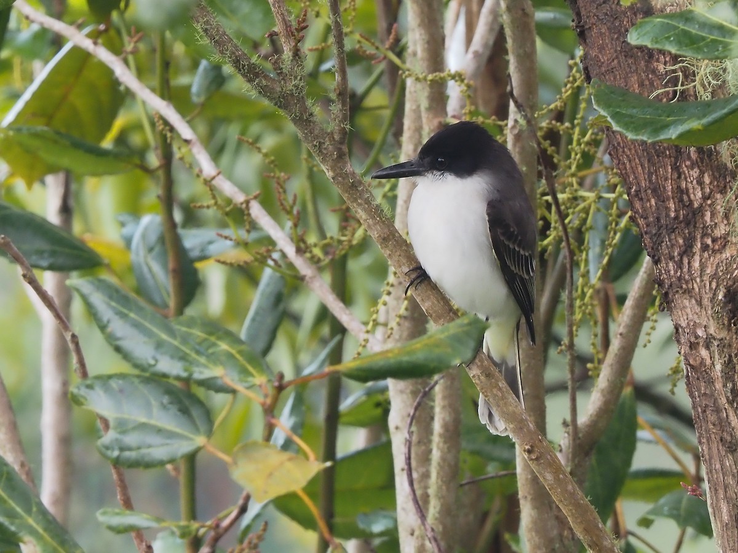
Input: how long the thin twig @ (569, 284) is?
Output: 0.240 m.
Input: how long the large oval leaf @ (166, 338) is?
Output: 0.121 m.
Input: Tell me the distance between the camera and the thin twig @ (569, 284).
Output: 0.784 m.
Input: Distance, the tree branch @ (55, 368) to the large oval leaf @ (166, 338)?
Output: 0.289 m.
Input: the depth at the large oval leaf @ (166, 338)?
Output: 0.729 m.
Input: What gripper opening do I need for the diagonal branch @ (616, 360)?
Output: 0.016 m.
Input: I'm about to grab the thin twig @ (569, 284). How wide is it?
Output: 0.004 m.
